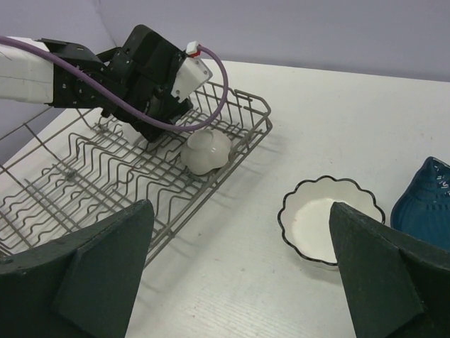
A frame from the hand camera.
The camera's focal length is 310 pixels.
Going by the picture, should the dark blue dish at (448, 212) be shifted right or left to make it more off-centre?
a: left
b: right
b
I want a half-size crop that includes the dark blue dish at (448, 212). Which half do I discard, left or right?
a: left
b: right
a
